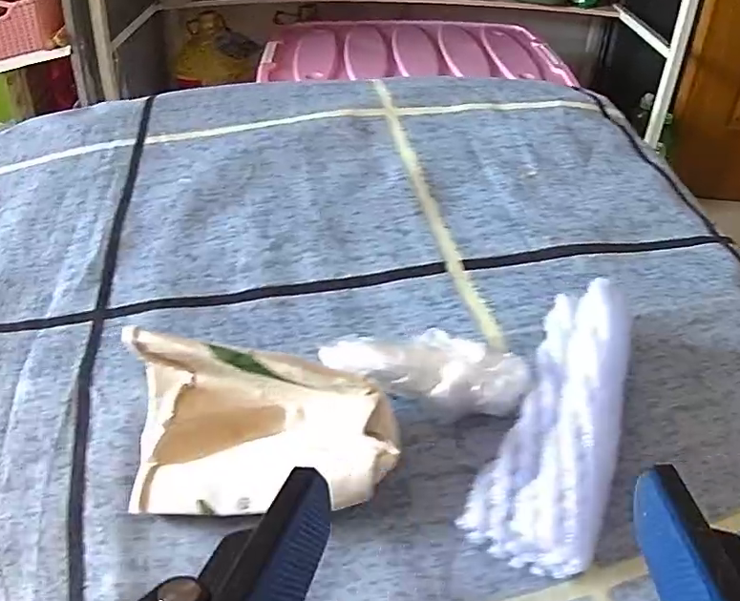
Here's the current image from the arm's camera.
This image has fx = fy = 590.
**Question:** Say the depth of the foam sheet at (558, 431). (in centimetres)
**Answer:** About 17.2 cm.

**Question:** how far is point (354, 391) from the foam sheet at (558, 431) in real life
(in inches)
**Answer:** About 2.5 in.

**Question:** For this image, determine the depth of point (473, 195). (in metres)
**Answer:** About 0.314 m.

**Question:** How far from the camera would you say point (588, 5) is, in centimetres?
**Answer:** About 106.8 cm.

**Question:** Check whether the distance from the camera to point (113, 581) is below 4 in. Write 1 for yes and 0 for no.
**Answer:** 0

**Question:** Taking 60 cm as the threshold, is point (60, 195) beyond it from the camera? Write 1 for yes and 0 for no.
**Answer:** 0

